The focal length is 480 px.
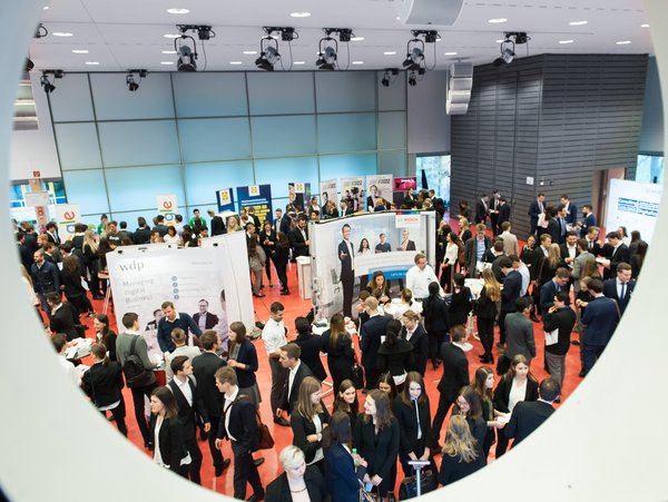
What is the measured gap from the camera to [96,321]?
16.0ft

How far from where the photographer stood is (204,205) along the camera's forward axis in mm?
13680

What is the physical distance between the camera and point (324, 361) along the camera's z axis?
632 centimetres

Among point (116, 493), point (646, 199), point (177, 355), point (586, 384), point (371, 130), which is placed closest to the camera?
point (116, 493)

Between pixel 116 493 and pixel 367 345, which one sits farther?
pixel 367 345

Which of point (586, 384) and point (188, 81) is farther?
point (188, 81)

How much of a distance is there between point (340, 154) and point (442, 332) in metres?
9.63

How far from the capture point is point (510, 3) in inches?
233

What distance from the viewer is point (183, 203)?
1340 centimetres

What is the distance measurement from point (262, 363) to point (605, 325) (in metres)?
4.06

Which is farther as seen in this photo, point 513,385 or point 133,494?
point 513,385

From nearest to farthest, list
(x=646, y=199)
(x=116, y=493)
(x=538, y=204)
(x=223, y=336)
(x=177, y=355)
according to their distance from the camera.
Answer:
(x=116, y=493)
(x=177, y=355)
(x=223, y=336)
(x=646, y=199)
(x=538, y=204)

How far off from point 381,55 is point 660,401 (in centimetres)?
1083

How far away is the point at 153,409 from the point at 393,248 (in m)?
5.40

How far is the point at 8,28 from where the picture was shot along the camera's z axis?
64cm

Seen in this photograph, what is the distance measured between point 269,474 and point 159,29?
5.95 meters

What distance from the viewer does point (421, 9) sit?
7.82ft

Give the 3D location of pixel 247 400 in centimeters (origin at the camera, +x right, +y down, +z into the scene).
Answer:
(-64, 111, 362)

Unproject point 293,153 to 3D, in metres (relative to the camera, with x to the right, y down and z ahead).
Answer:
(-1.18, -2.84, 14.04)

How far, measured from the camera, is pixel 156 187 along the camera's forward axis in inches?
518

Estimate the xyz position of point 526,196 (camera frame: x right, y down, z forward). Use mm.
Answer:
(4909, -1394, 12391)

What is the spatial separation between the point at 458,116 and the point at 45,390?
15.4 metres

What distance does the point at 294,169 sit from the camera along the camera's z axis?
14.2 m
